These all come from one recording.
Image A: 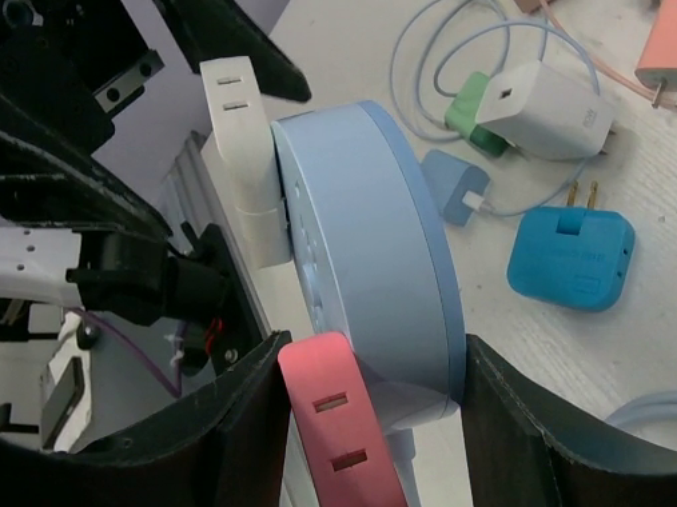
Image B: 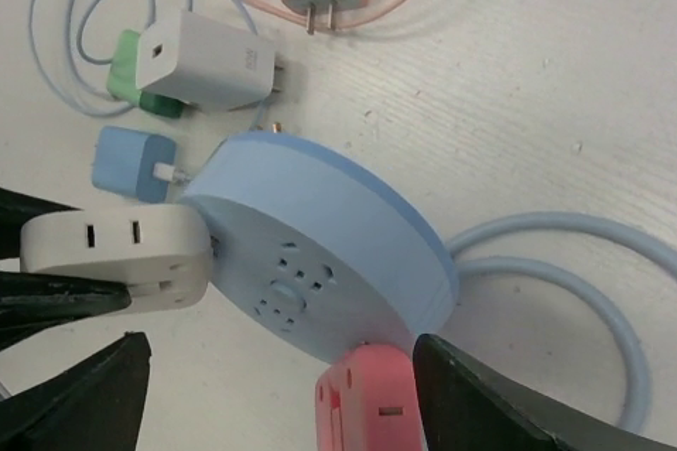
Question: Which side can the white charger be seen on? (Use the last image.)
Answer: Left.

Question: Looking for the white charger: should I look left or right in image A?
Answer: Right.

